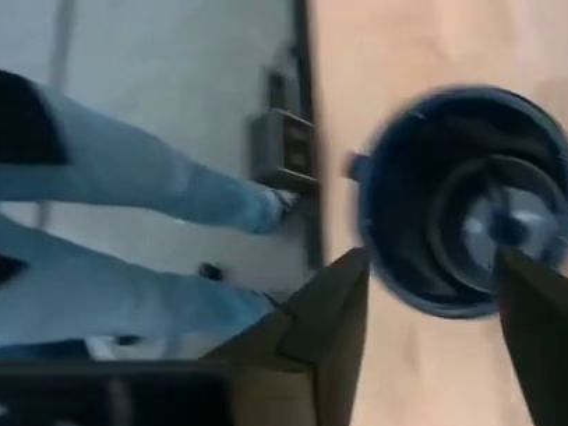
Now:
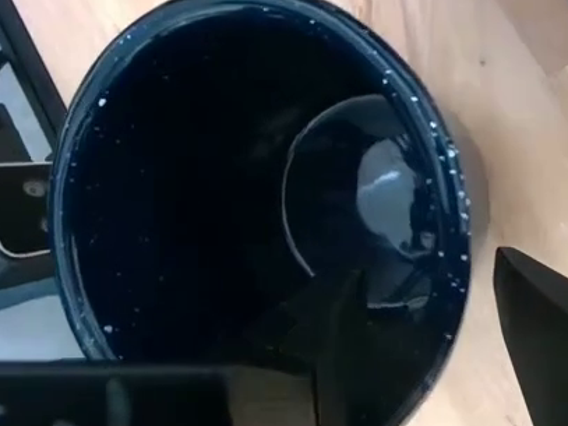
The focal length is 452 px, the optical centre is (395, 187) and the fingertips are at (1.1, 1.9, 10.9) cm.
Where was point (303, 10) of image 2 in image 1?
[531, 111]
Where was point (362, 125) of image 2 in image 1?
[508, 174]
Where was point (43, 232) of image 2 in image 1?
[298, 162]
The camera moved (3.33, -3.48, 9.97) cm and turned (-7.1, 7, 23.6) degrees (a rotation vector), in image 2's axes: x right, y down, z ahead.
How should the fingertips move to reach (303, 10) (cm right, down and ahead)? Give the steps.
Same point in image 1: (531, 111)
Lens distortion: small
Corrected for the turn = (531, 111) rotated by (7.1, -7, -23.6) degrees = (425, 18)
Shift in x = 425 − 303 = 122 px
Pixels from centre = 425 − 395 = 30 px
Depth = (focal length × move right − pixels from centre × move ahead) ÷ shift = (452 × 3.33 − 30 × 9.97) ÷ 122 = (1505.16 − 299.1) ÷ 122 = 1206.06 ÷ 122 = 9.9 cm
Right of the camera = (x − centre x) × depth ÷ focal length = (303 − 395) × 9.9 ÷ 452 = -2.0 cm
Down from the camera = (y − centre y) × depth ÷ focal length = (10 − 187) × 9.9 ÷ 452 = -3.9 cm
From the fingertips = (right, down, depth) − fingertips = (-2.0, -3.9, 9.9) − (1.1, 1.9, 10.9) = (-3.1, -5.8, -1.0) cm
Between the fingers? no
